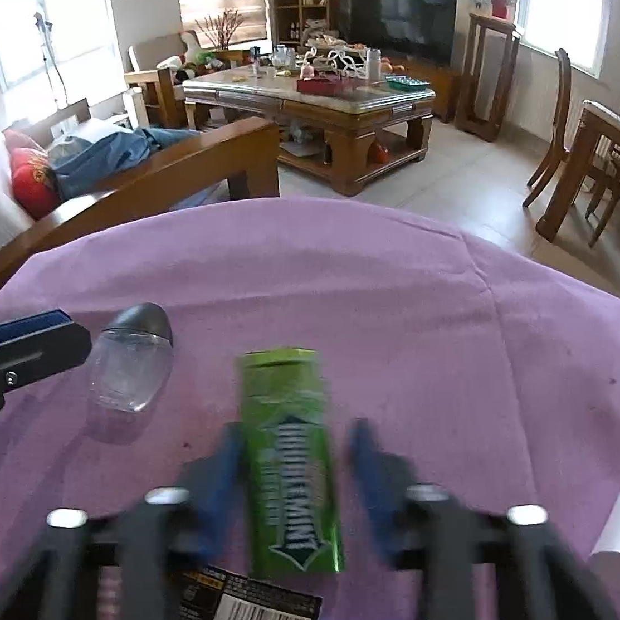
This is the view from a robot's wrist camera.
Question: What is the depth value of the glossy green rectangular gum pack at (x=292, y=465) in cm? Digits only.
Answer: 10.0

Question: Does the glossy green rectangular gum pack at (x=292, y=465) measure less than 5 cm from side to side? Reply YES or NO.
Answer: YES

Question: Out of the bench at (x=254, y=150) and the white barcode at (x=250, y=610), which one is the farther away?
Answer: bench

